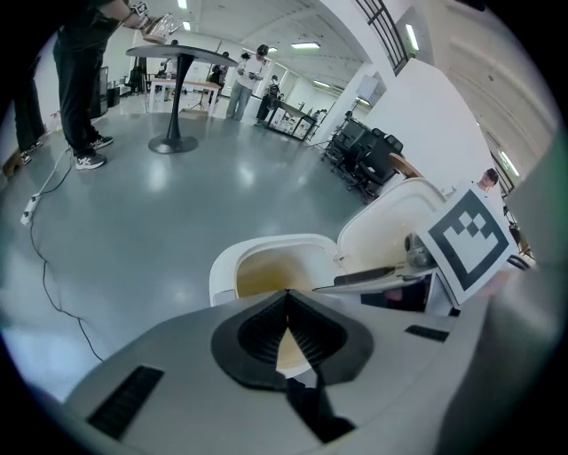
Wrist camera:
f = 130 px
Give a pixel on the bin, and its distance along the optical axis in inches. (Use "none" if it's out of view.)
(227, 267), 6.6 in
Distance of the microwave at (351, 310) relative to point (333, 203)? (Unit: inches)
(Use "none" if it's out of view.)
none
